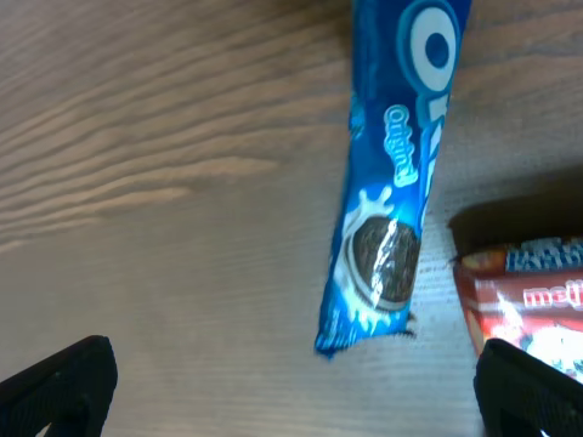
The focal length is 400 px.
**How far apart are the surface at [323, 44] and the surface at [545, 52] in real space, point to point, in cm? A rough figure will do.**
Just about 10 centimetres.

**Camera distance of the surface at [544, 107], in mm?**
Depth: 171 millimetres.

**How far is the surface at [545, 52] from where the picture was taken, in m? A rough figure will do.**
Around 0.17 metres.

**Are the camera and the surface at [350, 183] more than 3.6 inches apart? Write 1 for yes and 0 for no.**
1

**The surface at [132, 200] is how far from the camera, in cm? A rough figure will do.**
That's 26 centimetres.

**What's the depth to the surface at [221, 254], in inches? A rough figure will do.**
About 10 inches.

